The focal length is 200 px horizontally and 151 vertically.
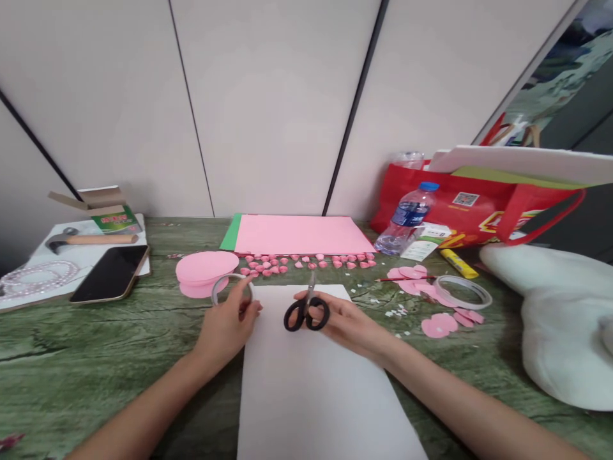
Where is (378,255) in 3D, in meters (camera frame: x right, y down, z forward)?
(0.174, 0.086, 0.530)

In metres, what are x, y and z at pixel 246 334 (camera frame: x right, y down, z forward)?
(-0.075, 0.173, 0.243)

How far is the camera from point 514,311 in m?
0.428

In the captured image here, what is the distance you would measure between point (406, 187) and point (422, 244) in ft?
0.606

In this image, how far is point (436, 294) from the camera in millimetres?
426

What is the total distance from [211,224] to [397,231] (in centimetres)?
48.2

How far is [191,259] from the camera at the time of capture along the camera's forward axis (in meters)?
0.388

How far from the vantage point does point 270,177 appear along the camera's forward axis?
53.6 cm

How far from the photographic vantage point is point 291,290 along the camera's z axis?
37.1cm

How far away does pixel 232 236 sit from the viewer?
0.498 metres

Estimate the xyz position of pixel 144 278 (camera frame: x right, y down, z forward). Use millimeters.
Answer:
(-312, 125, 351)

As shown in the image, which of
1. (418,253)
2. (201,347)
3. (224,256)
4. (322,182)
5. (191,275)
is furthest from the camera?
(322,182)

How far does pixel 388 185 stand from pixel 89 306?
0.704 meters

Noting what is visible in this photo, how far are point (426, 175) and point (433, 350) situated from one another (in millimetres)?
436

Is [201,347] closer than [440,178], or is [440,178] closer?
[201,347]

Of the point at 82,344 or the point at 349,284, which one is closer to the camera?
the point at 82,344

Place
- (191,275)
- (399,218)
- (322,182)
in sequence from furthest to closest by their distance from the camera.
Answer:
(322,182), (399,218), (191,275)

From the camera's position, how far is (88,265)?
0.341 meters

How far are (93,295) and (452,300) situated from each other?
2.071ft

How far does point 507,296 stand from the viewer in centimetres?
46.3

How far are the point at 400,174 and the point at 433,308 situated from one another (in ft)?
1.275

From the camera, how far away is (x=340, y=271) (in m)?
0.452
